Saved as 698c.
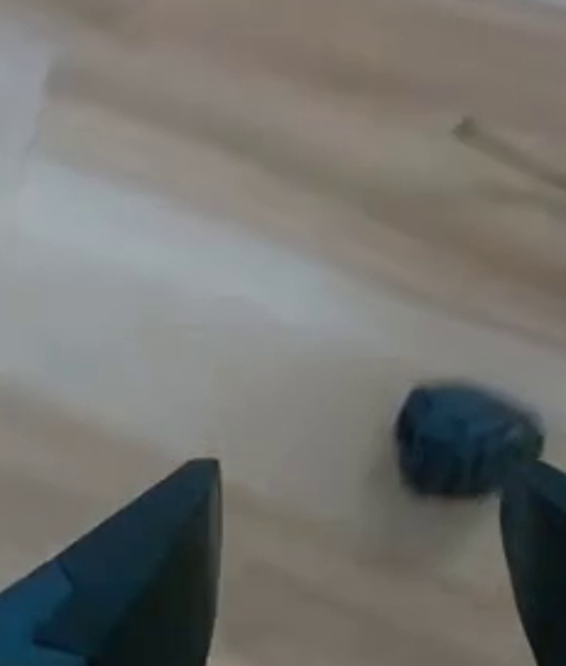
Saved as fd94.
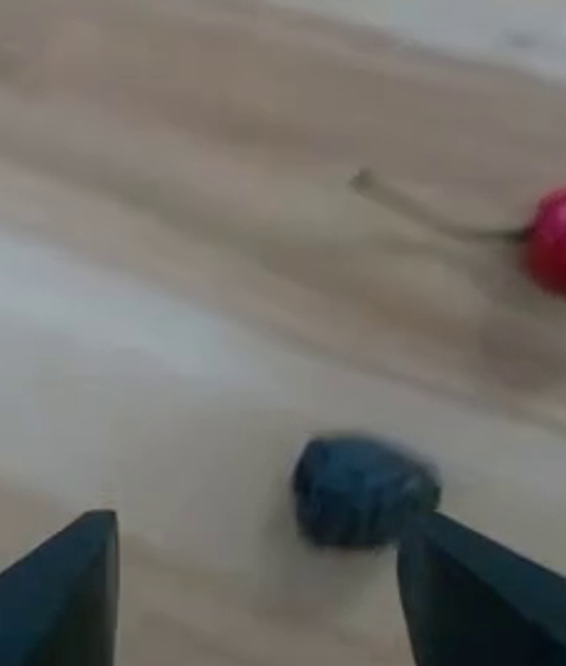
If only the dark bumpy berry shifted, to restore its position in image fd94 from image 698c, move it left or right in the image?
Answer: left
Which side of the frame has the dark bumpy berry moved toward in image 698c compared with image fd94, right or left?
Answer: right
